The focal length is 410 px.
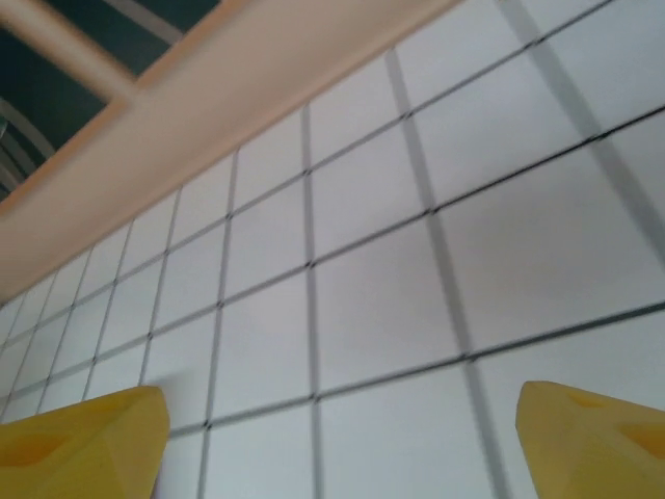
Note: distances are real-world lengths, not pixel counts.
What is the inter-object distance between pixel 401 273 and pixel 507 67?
0.550 ft

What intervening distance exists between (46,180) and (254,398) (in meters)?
0.46

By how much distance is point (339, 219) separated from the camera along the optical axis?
12.57 inches

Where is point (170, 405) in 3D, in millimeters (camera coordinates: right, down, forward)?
(-133, 126, 337)

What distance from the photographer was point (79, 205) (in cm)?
58.7

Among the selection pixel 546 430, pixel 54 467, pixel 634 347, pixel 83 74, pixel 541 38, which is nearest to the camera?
pixel 54 467

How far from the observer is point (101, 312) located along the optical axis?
48.9 centimetres

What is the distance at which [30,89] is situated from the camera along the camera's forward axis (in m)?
0.44

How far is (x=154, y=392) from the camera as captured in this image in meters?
0.09

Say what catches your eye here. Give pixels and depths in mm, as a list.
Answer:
- peach wall (239,62): 425 mm
- white gridded bench (375,300): 265 mm

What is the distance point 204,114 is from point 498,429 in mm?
436

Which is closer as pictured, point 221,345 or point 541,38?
point 541,38

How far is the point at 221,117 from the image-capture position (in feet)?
1.57

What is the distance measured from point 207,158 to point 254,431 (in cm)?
34.8

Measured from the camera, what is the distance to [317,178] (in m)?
0.36

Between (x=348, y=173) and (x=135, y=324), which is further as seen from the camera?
(x=135, y=324)

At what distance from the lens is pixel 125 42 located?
40.3 cm

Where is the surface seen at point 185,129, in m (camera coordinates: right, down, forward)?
(-0.175, -0.149, 0.488)
